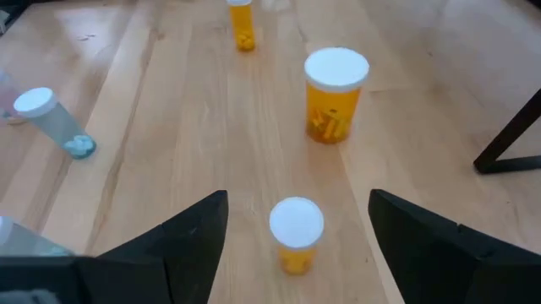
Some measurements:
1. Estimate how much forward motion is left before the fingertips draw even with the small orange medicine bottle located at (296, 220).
0.6in
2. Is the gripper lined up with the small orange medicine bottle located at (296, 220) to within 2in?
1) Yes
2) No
1
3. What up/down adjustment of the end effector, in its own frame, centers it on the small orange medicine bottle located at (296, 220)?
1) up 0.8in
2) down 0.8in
2
